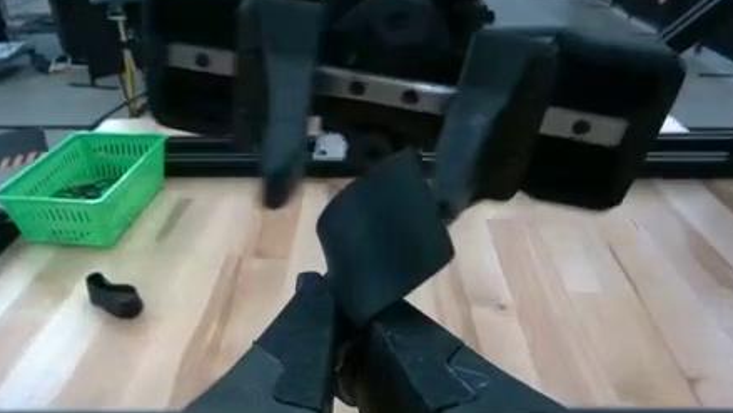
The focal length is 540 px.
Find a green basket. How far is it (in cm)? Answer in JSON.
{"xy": [94, 158], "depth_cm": 60.7}
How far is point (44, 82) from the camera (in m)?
3.953
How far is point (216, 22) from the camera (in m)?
0.193
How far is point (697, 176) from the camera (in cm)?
54.2
